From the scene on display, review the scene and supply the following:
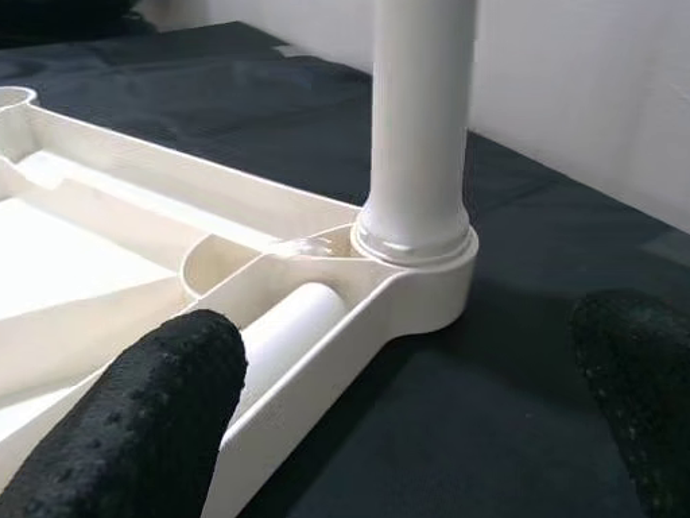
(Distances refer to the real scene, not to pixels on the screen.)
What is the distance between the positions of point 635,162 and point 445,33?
27.8 cm

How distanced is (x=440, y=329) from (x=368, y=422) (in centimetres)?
6.3

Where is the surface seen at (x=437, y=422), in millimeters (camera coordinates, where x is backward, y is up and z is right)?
(-217, -66, 37)

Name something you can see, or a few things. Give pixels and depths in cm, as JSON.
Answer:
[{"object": "socket", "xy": [411, 243], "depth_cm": 24.0}]

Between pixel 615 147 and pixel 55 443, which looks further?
pixel 615 147

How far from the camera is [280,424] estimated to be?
19.3 centimetres

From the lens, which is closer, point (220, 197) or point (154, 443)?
point (154, 443)

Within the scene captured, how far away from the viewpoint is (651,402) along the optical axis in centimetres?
7.6

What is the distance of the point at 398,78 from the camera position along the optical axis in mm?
213

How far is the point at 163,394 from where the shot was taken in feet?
0.231

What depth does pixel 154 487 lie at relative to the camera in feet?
0.213

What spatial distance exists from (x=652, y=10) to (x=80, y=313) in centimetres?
40.7

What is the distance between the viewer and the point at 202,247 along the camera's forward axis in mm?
257

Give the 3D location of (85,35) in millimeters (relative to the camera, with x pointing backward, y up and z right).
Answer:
(-895, 351, -409)

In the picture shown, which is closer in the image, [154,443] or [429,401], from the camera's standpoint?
[154,443]

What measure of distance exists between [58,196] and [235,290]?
177 mm

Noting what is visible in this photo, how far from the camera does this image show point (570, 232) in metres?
0.342

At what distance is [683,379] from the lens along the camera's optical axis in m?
0.069
